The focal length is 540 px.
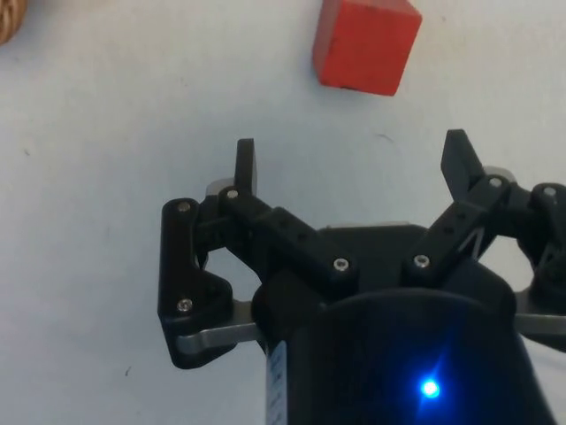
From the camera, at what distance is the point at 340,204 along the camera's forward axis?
438mm

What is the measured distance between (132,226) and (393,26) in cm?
25.2

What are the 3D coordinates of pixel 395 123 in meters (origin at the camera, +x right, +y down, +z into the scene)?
(0.082, -0.073, 0.399)

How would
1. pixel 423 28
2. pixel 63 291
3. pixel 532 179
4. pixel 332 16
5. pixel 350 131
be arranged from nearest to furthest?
1. pixel 332 16
2. pixel 423 28
3. pixel 350 131
4. pixel 532 179
5. pixel 63 291

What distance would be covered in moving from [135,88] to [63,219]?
0.422 ft

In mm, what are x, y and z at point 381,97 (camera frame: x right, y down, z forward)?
(69, -89, 385)

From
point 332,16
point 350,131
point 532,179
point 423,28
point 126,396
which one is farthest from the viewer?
point 126,396

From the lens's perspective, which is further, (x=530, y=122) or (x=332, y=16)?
(x=530, y=122)

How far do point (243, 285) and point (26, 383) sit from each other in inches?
9.80

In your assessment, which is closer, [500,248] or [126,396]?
[500,248]

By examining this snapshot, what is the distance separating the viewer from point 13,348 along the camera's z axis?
50.6cm

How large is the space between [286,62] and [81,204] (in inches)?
7.52

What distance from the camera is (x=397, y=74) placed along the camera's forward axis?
0.322 m

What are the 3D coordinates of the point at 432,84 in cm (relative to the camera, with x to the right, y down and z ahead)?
(10.4, -9.7, 38.3)

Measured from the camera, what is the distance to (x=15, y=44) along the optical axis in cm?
34.2

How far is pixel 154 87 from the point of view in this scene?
0.366 m

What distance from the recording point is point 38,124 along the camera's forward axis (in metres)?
0.376

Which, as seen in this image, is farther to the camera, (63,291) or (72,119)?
(63,291)

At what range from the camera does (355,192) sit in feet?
1.419

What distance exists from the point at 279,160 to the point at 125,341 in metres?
0.241

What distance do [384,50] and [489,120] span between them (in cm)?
13.4

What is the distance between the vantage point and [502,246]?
48.0cm

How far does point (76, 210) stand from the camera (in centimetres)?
42.1
